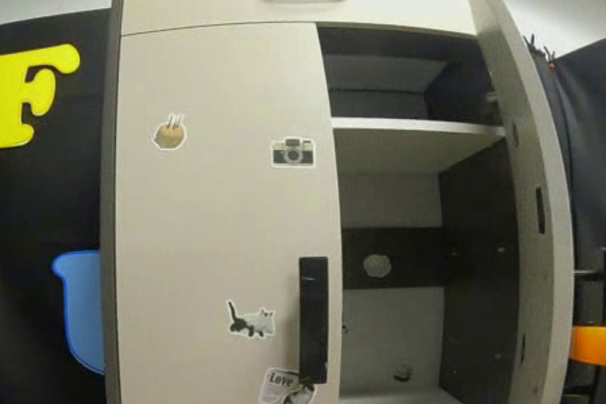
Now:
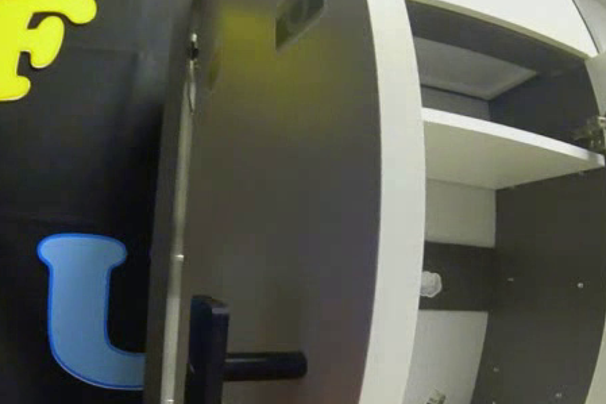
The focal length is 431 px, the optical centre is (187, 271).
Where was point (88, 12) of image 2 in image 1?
[73, 63]
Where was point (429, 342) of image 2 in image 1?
[384, 318]
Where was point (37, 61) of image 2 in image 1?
[36, 110]
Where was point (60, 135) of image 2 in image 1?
[63, 171]
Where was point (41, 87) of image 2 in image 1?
[42, 131]
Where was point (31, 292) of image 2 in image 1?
[51, 303]
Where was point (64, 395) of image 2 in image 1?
[84, 390]
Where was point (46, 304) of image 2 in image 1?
[63, 311]
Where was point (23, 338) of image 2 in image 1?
[47, 343]
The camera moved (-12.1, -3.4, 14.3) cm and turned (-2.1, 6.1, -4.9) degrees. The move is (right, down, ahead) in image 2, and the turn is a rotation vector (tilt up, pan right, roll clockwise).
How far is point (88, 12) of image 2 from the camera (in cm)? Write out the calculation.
In image 1: (73, 63)
Lens distortion: too large to triangulate
Estimated depth ≈ 73.5 cm
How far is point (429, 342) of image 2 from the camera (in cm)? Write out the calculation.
In image 1: (384, 318)
Lens distortion: too large to triangulate
Estimated depth ≈ 62.9 cm
